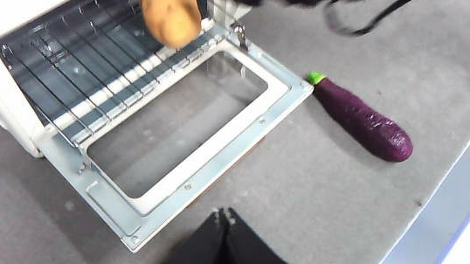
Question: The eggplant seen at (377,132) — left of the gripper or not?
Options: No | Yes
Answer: No

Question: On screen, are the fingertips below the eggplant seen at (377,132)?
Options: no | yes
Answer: yes

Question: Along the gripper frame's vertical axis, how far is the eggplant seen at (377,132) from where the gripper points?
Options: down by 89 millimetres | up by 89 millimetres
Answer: down by 89 millimetres

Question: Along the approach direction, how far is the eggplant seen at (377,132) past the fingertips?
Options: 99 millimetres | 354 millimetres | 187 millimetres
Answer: 354 millimetres

